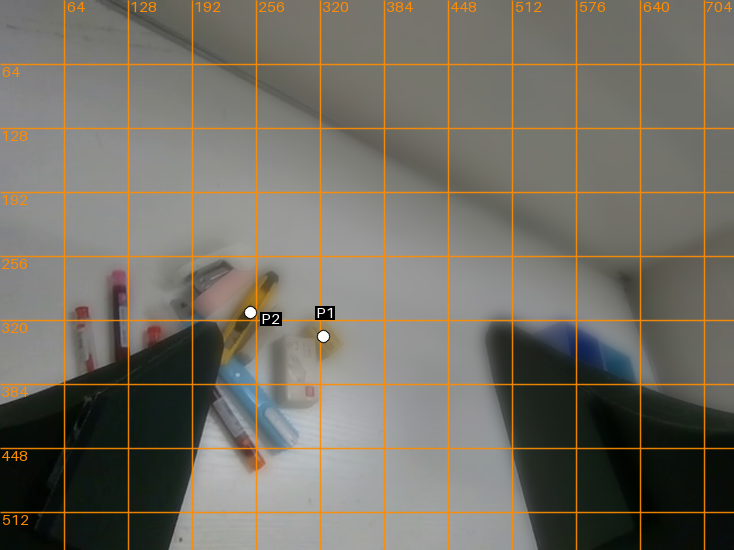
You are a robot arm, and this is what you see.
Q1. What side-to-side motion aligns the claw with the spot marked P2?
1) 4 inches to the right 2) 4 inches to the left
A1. 2)

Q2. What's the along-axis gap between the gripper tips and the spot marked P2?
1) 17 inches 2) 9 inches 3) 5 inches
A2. 3)

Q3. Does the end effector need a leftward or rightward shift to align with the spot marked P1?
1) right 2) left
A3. 2)

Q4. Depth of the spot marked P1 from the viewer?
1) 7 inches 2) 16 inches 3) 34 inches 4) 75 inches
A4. 2)

